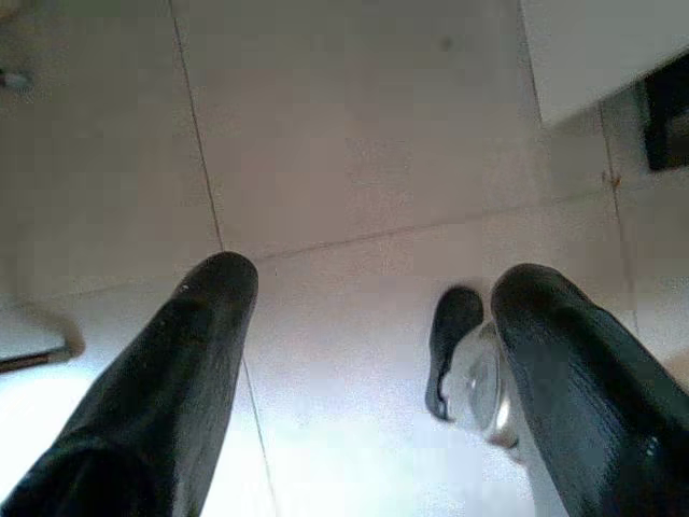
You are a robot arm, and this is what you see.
- viewer distance to point (511, 152): 619 millimetres.
- deeper of point (528, 378) and point (231, 490): Point (231, 490).
- point-to-point distance point (340, 442)–point (283, 209): 349 millimetres.
- nearer item, point (385, 142) vs point (540, 430): Point (540, 430).
- range to point (340, 442): 643 millimetres.
- point (283, 209) distance from lens: 623 millimetres.
